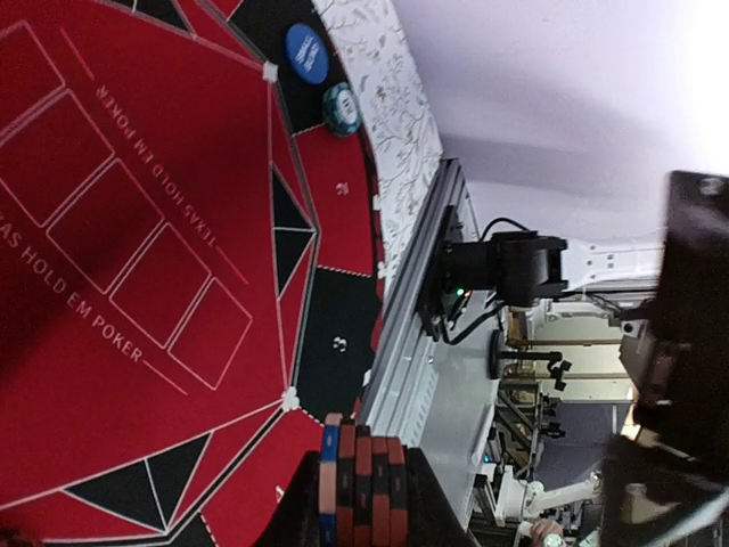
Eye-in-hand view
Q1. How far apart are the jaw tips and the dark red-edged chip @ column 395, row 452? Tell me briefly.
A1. 2.3 centimeters in a straight line.

